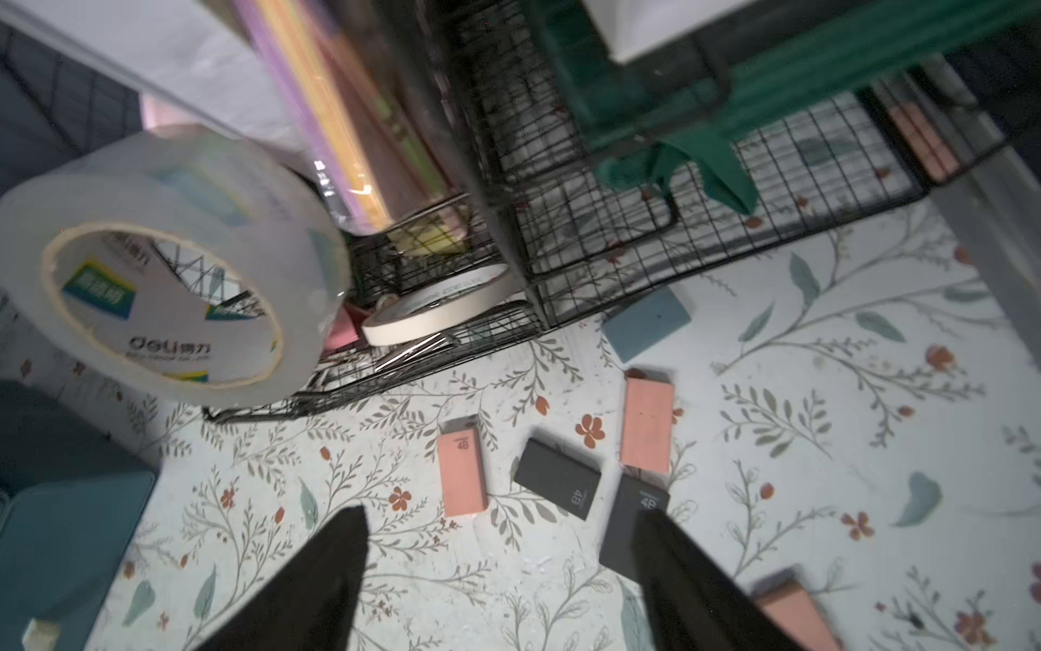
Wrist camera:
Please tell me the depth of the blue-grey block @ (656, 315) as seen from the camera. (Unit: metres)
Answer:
Looks like 0.211 m.
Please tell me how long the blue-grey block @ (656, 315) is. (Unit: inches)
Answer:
1.8 in or so.
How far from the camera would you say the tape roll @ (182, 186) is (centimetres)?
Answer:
About 13.1 cm from the camera.
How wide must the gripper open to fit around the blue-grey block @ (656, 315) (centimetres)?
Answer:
It's about 2.5 cm across.
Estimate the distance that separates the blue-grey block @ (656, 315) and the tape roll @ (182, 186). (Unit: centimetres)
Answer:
It's about 22.2 cm.
